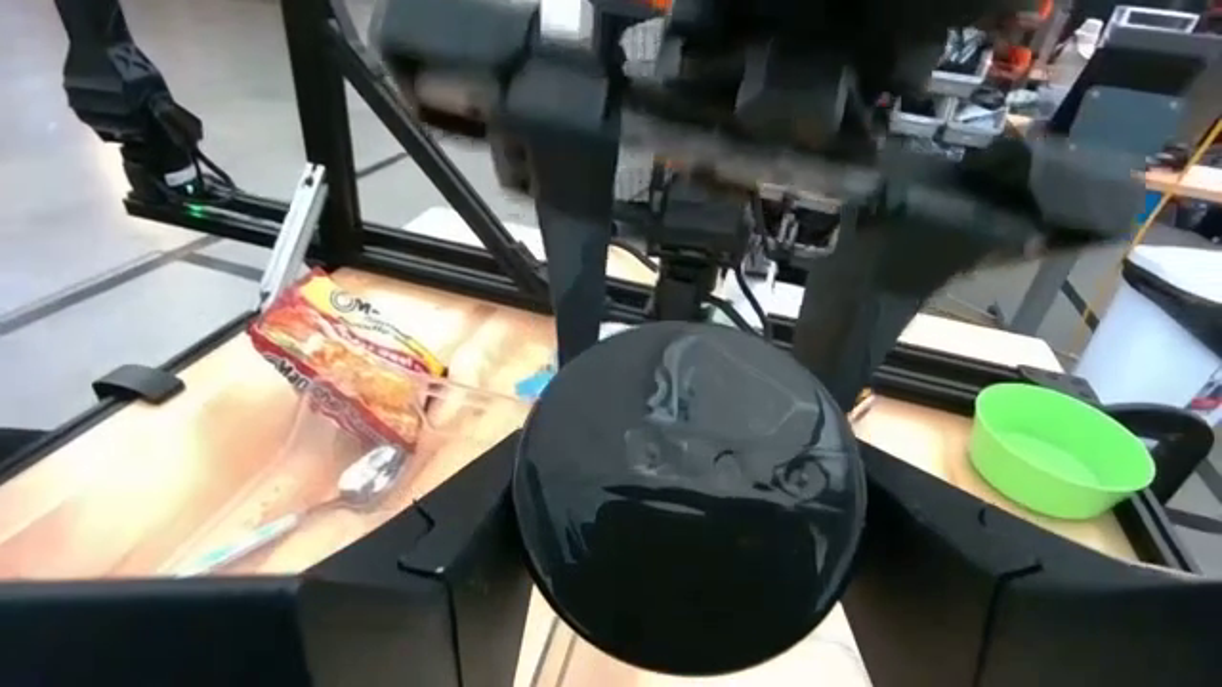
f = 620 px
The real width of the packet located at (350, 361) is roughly 86 mm.
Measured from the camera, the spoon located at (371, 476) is 403 mm away.
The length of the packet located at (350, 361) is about 126 mm.
